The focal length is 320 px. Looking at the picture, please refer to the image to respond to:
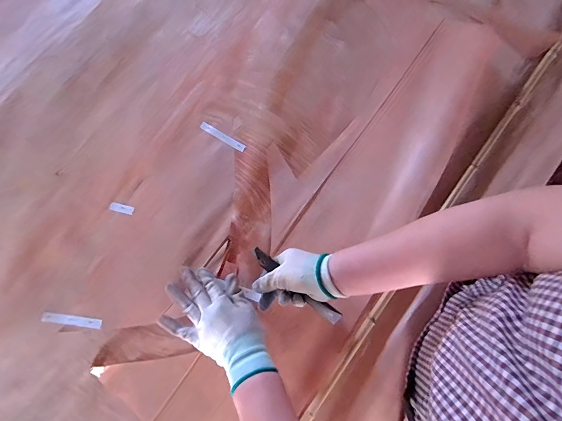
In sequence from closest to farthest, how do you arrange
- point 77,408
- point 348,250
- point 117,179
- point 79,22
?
point 348,250
point 77,408
point 117,179
point 79,22

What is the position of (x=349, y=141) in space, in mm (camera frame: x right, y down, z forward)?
(124, -124, 570)

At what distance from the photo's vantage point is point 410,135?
1.813 feet

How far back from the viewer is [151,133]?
0.56 meters

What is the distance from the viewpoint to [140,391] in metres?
0.46

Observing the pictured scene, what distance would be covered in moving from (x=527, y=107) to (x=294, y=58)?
443 mm

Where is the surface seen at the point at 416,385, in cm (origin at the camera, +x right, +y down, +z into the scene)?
(17.6, 22.7, 41.1)

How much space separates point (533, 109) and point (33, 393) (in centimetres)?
95.5

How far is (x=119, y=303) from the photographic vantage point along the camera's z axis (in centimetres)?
49.8

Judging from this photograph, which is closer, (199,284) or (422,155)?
(199,284)

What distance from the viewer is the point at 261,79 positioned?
1.943ft

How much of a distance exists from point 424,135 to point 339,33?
27.0 cm

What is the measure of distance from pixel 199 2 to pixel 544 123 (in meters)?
0.71

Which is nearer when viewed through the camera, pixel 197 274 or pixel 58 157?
pixel 197 274

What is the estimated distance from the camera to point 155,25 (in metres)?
0.63

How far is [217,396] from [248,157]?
0.38 metres

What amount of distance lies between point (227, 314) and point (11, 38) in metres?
0.68

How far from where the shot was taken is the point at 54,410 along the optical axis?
1.484 ft

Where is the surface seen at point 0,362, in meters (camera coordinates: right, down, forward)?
(-0.410, 0.222, 0.463)

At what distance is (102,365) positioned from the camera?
0.47 metres

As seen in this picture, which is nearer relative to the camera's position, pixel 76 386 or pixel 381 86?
pixel 76 386

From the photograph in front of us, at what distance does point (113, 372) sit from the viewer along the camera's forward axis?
468 millimetres

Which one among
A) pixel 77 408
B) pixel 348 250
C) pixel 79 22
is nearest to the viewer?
pixel 348 250
